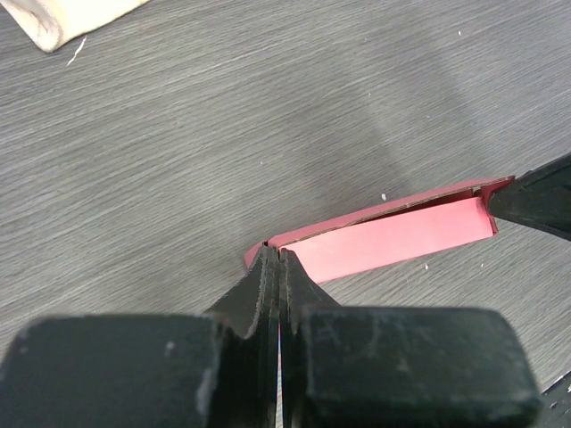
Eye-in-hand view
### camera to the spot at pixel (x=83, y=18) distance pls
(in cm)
23.2

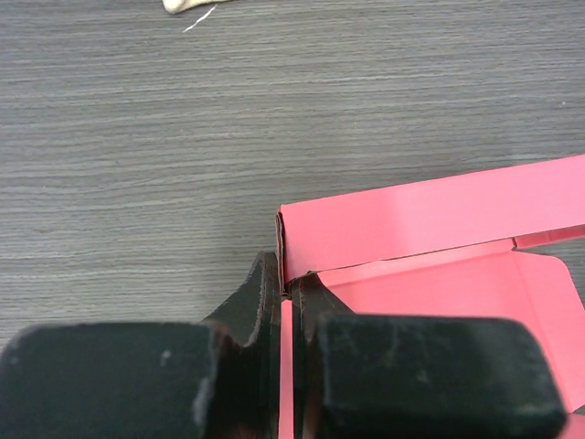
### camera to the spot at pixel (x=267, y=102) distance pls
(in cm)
20.4

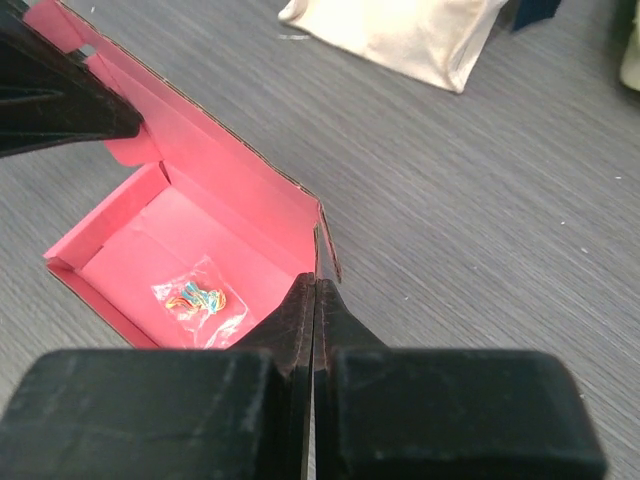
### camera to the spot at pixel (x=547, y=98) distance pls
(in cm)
28.7

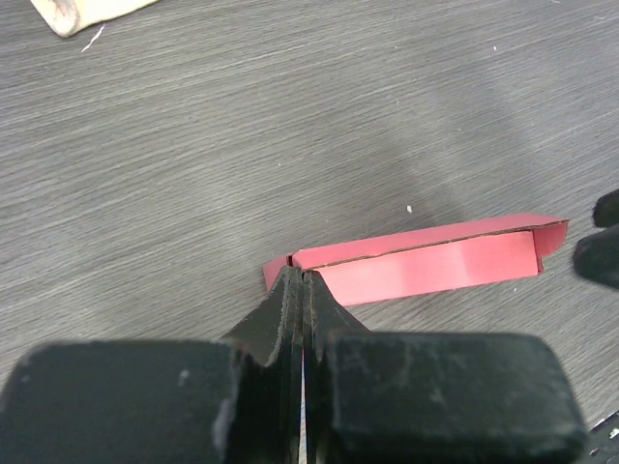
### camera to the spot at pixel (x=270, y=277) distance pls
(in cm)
22.4

